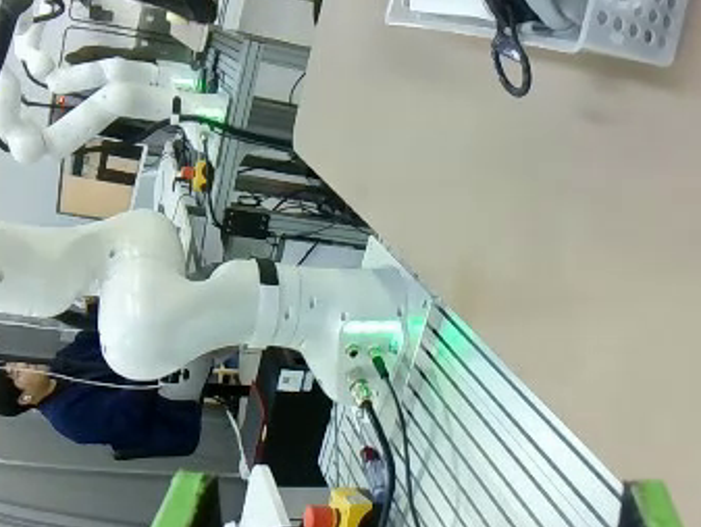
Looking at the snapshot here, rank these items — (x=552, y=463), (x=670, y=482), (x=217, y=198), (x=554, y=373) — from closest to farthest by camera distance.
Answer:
(x=670, y=482) < (x=554, y=373) < (x=552, y=463) < (x=217, y=198)

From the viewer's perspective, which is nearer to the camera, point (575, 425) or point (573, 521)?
point (575, 425)

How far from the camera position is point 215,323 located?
0.956 metres

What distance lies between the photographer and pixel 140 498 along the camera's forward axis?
361.6 cm

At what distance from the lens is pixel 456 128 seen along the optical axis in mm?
628

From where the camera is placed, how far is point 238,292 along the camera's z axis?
96.2cm

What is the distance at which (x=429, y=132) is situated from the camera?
2.225 feet

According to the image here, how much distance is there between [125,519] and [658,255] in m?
3.576

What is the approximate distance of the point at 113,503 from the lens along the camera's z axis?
353.5 cm

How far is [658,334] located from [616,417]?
5.7 centimetres

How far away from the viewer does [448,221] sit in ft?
2.056

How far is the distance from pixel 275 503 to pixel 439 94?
91.4 cm

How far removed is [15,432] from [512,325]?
3720 mm

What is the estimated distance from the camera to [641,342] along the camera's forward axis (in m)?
0.399

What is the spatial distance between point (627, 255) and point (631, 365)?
0.064 metres

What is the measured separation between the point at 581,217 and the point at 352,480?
0.735 metres

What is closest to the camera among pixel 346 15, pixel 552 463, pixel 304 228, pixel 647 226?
pixel 647 226

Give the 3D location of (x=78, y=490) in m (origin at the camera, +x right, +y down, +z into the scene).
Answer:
(-1.375, 1.137, 3.502)

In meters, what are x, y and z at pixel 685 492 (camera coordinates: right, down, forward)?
(0.173, 0.119, 0.351)

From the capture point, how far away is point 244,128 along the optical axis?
216.1 cm

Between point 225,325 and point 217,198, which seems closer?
point 225,325

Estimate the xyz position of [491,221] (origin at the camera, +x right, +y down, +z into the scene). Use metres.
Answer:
(0.107, -0.031, 0.561)

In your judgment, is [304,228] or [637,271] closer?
[637,271]
